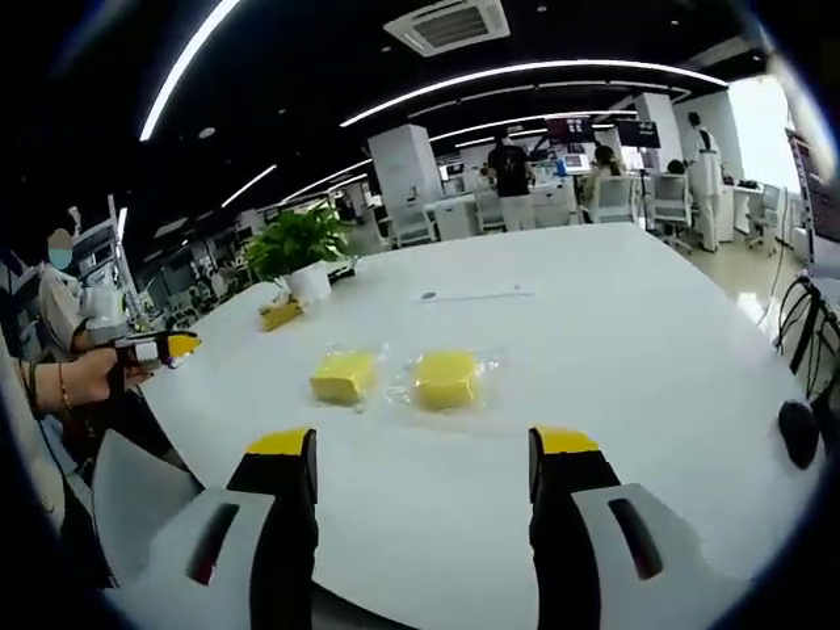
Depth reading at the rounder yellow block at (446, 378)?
Roughly 32.4 cm.
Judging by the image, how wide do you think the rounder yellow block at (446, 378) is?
That'd be about 7.6 cm.
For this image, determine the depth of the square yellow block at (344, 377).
Close to 37.6 cm.
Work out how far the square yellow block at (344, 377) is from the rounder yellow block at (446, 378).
They're about 15.0 cm apart.
